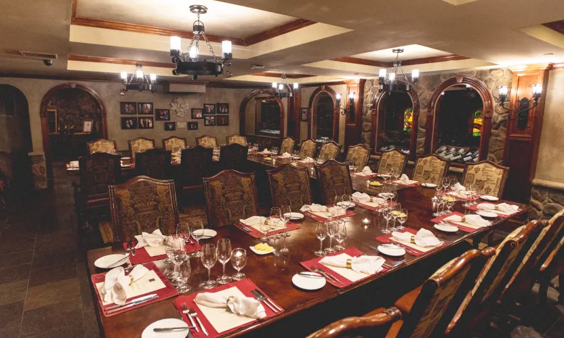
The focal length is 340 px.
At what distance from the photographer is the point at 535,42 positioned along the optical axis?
135 inches

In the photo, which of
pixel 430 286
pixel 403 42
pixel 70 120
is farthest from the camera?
pixel 70 120

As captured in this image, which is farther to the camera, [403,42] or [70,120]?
[70,120]

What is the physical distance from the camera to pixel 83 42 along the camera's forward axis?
3.82 meters

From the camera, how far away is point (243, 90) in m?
11.3

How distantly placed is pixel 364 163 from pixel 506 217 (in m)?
3.10

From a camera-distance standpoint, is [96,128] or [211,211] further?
[96,128]

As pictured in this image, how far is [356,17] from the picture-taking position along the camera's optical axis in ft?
8.87

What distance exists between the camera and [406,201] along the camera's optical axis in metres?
3.41

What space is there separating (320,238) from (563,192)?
4511 millimetres

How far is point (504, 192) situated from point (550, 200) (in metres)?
0.57

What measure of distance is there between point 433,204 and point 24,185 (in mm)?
8698

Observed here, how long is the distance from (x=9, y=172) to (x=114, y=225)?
6.72m

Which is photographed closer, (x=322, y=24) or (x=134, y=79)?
(x=322, y=24)

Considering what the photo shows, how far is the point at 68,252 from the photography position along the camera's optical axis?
13.8ft

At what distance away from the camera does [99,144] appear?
6723 millimetres

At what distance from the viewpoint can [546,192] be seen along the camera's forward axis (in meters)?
4.92

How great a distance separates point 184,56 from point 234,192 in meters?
2.17

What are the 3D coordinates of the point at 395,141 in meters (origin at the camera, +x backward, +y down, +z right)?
(-7.74, -0.62, 2.60)

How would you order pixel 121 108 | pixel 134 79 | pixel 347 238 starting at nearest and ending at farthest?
pixel 347 238 → pixel 134 79 → pixel 121 108

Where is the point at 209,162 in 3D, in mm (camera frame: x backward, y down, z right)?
(-5051, -100, -1056)

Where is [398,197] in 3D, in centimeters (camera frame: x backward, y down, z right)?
(-357, 30, 123)

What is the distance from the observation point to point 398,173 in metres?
4.93
